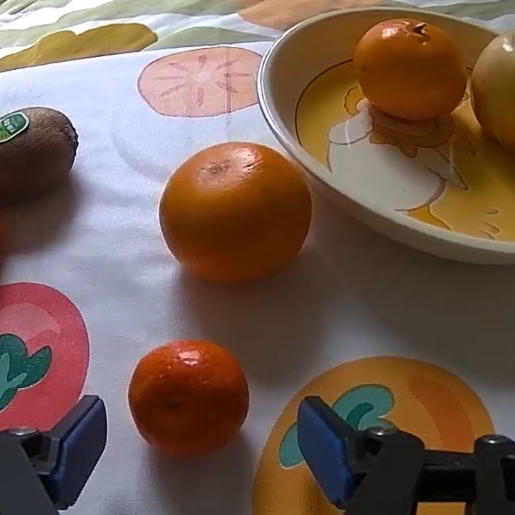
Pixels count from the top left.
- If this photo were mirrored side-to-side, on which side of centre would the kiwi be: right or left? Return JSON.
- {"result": "right"}
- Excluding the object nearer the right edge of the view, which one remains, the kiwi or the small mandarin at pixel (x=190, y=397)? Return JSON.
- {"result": "the kiwi"}
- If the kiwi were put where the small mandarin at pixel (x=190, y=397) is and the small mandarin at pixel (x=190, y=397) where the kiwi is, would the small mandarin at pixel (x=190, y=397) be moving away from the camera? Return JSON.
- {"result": "yes"}
